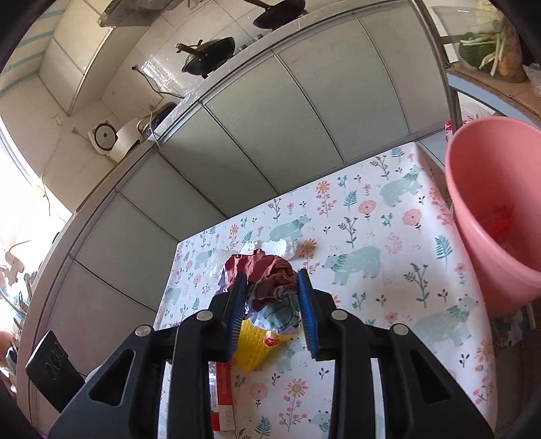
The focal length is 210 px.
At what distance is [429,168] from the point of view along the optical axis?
0.674 feet

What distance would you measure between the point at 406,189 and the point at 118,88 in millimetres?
1989

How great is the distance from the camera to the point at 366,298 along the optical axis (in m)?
0.17

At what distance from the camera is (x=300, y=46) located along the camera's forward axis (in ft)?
1.96

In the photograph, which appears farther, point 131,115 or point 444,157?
point 131,115

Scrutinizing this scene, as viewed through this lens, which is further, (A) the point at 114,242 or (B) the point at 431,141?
(B) the point at 431,141

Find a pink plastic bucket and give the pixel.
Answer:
[491,215]

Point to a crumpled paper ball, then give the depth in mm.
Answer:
(271, 287), 130 mm

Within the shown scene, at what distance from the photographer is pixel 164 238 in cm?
84.9

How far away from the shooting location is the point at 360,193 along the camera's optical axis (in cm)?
25.2

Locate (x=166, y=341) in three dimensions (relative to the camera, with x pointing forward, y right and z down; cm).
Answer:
(6.6, -4.2, 4.8)

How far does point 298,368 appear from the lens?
0.530 ft

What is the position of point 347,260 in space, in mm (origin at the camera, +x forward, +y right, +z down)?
(211, 81, 40)

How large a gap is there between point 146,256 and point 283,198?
0.69 meters

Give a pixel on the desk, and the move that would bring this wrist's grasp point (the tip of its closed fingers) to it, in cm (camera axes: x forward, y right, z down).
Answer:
(372,269), offset (5.6, 9.8, 1.0)

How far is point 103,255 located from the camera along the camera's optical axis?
567 millimetres

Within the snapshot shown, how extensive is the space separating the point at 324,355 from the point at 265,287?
70 mm

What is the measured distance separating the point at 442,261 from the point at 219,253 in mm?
321

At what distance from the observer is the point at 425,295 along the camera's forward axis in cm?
13.5

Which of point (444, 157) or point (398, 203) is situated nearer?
point (398, 203)
